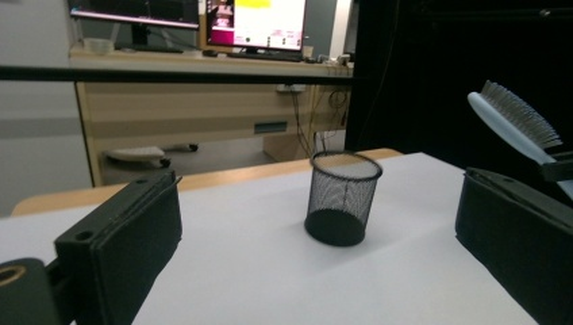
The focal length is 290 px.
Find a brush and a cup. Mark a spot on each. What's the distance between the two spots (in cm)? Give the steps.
Brush: at (504, 111), depth ≈ 36.8 cm
Cup: at (331, 197), depth ≈ 34.6 cm
Offset in the image plane ≈ 24.6 cm
Depth offset = 36.8 - 34.6 = 2.2 cm
Straight-line distance = √(offset in the image plane² + depth offset²) = √(24.6² + 2.2²) = 24.7 cm
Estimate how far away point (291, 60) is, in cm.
177.6
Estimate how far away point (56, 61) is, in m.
1.097
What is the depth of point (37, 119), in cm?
113.1
